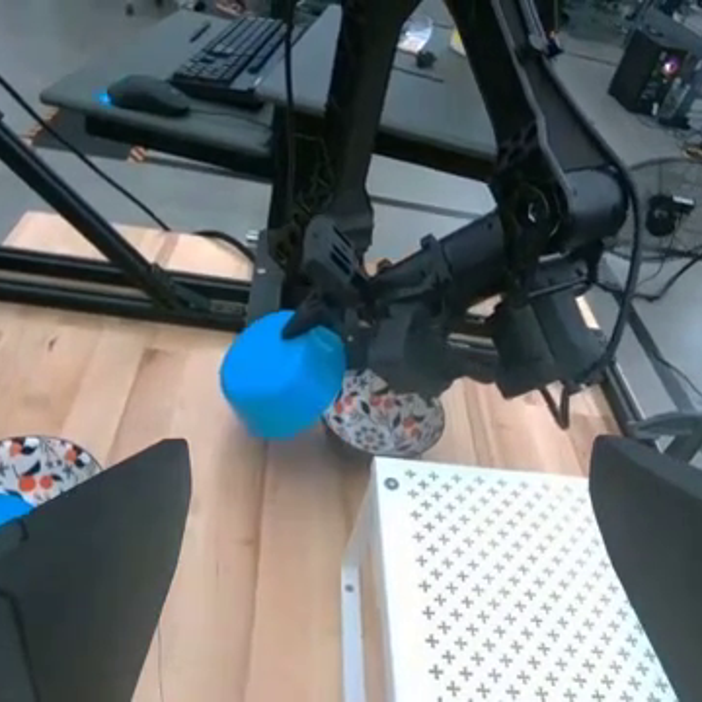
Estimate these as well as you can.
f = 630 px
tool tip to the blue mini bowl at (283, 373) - 41.3 centimetres
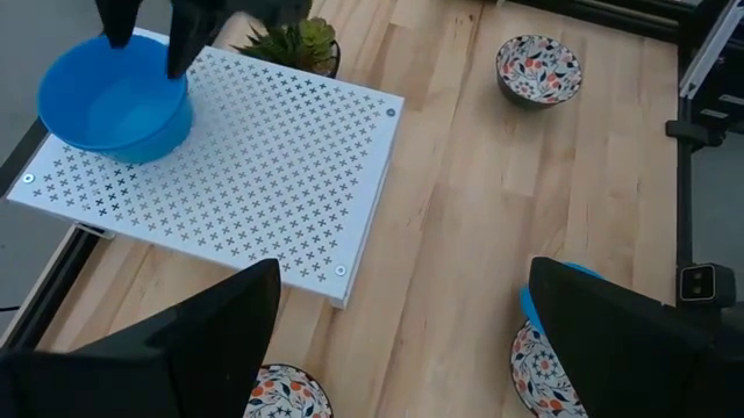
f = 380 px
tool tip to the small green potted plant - 43.5 centimetres
